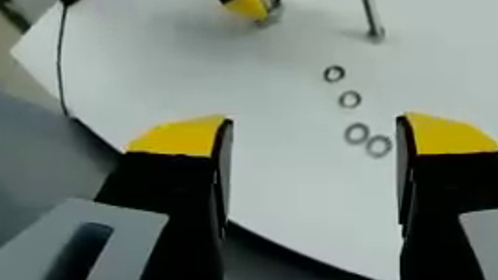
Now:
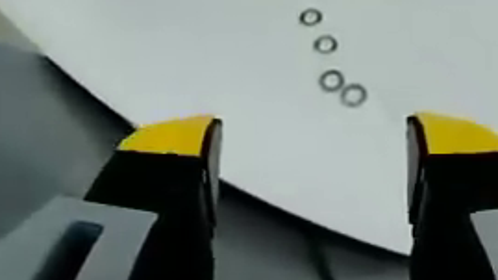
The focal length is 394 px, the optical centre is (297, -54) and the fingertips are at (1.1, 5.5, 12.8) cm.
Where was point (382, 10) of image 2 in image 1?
[403, 60]
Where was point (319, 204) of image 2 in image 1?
[348, 252]
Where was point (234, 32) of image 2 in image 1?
[259, 92]
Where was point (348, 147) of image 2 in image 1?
[374, 196]
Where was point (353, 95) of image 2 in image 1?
[378, 145]
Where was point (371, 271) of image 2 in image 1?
out of view
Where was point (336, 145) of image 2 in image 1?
[361, 195]
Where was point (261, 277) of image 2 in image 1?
out of view
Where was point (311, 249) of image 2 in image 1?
out of view
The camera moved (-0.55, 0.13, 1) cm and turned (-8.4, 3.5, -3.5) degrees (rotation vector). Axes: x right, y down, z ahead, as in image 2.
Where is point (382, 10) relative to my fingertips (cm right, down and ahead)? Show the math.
In image 1: (403, 60)
Lens distortion: too large to triangulate
Estimated depth ~ 31.5 cm
Right of the camera = (x - centre x) * depth / focal length = (382 - 297) * 31.5 / 394 = 6.8 cm
Down from the camera = (y - centre y) * depth / focal length = (10 - (-54)) * 31.5 / 394 = 5.1 cm
From the fingertips = (right, down, depth) - fingertips = (6.8, 5.1, 31.5) - (1.1, 5.5, 12.8) = (5.7, -0.4, 18.7) cm
Between the fingers? no
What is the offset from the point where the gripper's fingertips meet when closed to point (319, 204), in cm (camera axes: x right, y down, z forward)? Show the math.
In image 1: (348, 252)
Lens distortion: too large to triangulate
Estimated depth ~ 20.9 cm
Right of the camera ~ 1.3 cm
Down from the camera ~ 16.3 cm
From the fingertips = (right, down, depth) - fingertips = (1.3, 16.3, 20.9) - (1.1, 5.5, 12.8) = (0.2, 10.8, 8.1) cm
Between the fingers? no
